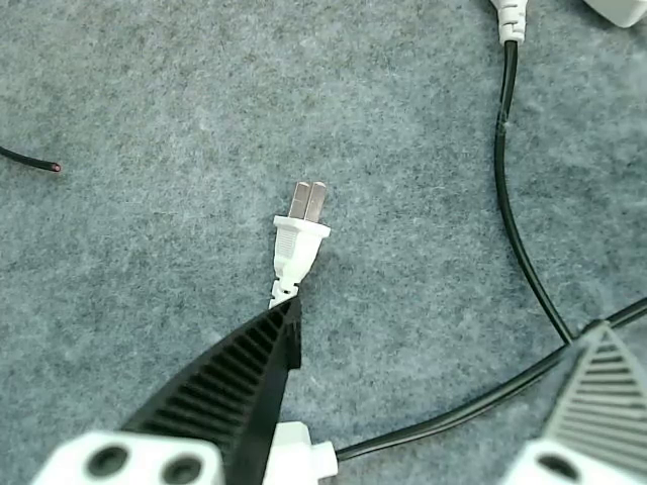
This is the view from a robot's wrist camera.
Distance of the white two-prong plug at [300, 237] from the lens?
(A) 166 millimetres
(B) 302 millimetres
(A) 166 millimetres
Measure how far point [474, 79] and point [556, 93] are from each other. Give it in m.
0.032 metres
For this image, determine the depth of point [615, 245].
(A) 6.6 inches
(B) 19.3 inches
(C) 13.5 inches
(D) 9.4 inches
(A) 6.6 inches
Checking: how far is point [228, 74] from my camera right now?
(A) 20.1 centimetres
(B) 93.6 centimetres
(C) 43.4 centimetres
(A) 20.1 centimetres
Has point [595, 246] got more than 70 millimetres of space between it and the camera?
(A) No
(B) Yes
(B) Yes
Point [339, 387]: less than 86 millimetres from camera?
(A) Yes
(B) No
(B) No
